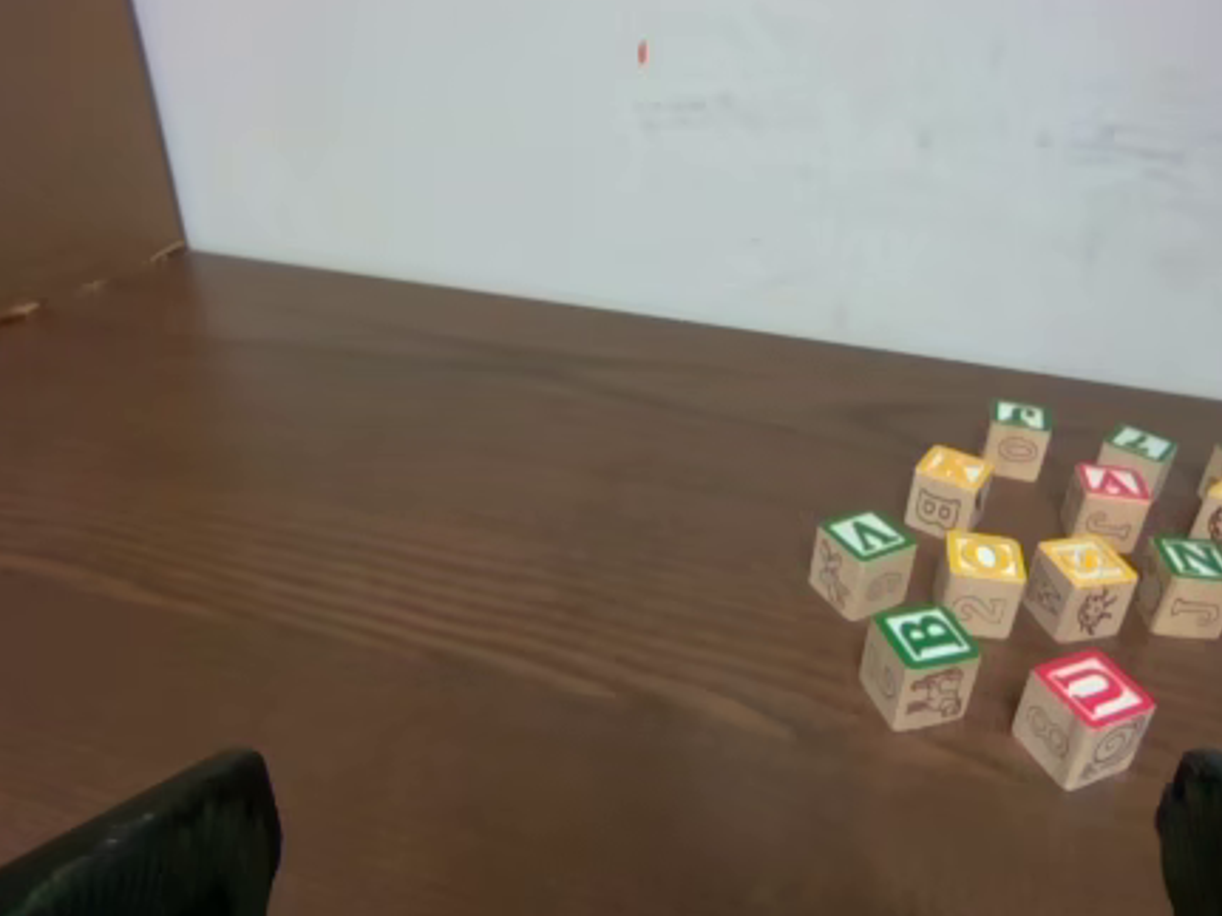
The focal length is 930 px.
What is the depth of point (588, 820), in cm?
28.5
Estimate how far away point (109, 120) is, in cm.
60.8
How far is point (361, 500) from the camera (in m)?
0.425
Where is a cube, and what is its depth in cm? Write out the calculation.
Location: (1087, 707)
Endpoints: (1034, 669), (1128, 764)
Apparent size = sqrt((1128 - 1034)**2 + (764 - 669)**2) = 134 px
Physical size ~ 4.4 cm
Distance from the camera = focal length * physical size / apparent size = 930 * 4.4 / 134 = 30.5 cm
